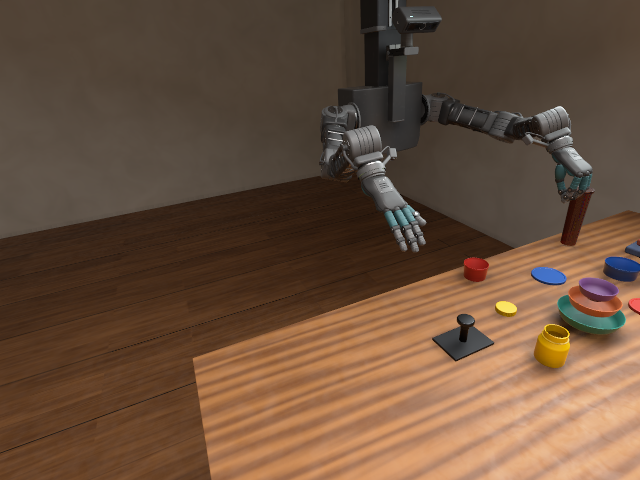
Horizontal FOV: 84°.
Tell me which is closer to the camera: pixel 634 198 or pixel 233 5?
pixel 634 198

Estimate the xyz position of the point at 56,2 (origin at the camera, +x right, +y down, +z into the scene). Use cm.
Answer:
(-244.8, -220.7, 328.3)

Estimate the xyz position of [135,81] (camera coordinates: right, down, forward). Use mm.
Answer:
(-1964, -1687, 3761)

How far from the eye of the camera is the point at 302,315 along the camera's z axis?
2.298 meters

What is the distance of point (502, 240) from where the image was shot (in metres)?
2.961

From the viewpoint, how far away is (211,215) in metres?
3.989

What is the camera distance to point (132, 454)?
1.537 metres

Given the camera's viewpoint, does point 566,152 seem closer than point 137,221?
Yes

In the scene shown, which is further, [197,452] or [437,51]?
[437,51]

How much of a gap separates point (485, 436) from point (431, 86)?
323.1cm

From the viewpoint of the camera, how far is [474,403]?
77.7cm

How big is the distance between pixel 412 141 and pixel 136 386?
1.860 m

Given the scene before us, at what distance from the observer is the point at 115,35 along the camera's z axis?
3546mm

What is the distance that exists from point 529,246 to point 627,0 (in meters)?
1.577

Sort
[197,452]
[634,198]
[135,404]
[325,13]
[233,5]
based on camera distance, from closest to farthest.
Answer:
1. [197,452]
2. [135,404]
3. [634,198]
4. [233,5]
5. [325,13]

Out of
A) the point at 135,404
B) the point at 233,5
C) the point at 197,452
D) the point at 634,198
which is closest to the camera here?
the point at 197,452

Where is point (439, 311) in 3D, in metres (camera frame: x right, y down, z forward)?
(0.359, 0.215, 1.061)

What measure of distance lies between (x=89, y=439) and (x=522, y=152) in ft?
10.302

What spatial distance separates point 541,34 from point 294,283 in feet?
7.672

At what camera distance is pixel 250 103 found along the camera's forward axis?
14.145 ft

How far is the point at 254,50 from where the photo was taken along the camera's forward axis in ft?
13.463

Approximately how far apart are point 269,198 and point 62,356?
2.709 meters

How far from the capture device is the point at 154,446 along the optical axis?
1562 millimetres
